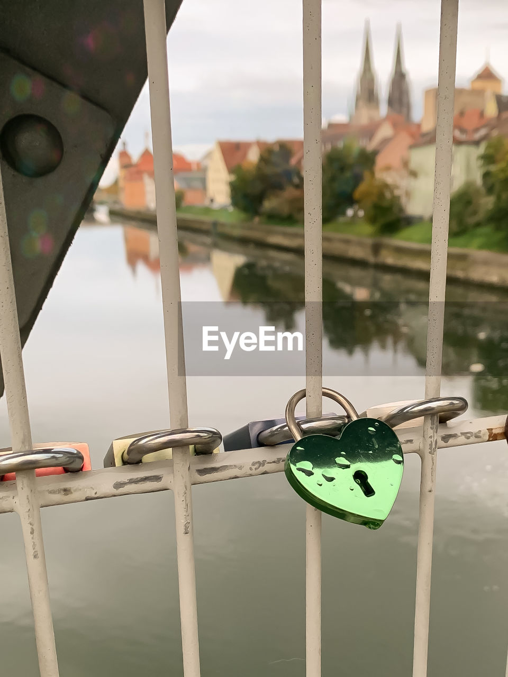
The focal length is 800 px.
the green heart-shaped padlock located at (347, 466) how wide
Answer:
roughly 47 mm
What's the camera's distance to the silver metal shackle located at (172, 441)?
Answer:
roughly 329 mm
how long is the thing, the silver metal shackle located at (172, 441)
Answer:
roughly 41 mm
